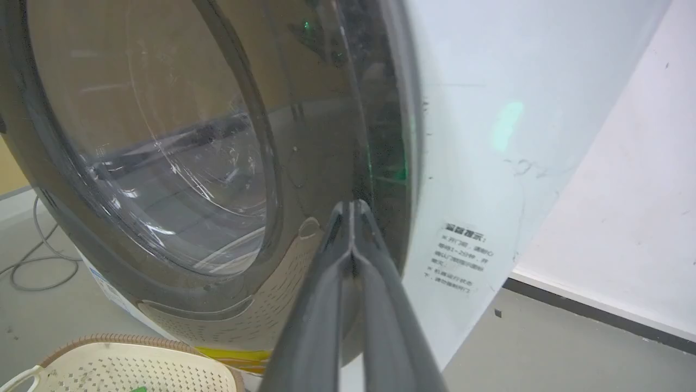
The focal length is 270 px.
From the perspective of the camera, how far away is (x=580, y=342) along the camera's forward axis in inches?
24.33

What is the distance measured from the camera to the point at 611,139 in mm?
487

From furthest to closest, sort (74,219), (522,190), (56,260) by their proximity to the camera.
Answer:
1. (56,260)
2. (74,219)
3. (522,190)

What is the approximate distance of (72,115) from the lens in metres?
0.28

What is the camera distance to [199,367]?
0.39 meters

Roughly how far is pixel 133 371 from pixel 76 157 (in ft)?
1.14

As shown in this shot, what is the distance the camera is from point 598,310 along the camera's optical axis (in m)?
0.66

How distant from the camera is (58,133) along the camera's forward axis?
0.28 m

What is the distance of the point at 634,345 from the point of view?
0.62 m

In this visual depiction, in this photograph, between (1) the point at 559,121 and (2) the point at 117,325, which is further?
(2) the point at 117,325

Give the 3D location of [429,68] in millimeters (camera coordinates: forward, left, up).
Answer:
(119, -37, 56)

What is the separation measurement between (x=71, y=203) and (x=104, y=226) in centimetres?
4.6

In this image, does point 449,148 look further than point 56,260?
No

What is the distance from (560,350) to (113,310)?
101.9 centimetres

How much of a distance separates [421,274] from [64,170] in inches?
15.82

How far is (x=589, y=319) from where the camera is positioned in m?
0.67

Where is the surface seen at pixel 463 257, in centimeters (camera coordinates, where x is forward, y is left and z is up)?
(15.5, -6.8, -3.7)

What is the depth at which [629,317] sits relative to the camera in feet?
2.08

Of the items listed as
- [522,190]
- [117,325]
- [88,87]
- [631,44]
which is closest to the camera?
[631,44]

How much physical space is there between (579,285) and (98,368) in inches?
39.85

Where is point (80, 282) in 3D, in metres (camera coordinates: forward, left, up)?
(0.606, 0.636, -0.210)

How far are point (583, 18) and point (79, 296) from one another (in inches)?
35.38

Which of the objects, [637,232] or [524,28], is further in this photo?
[637,232]
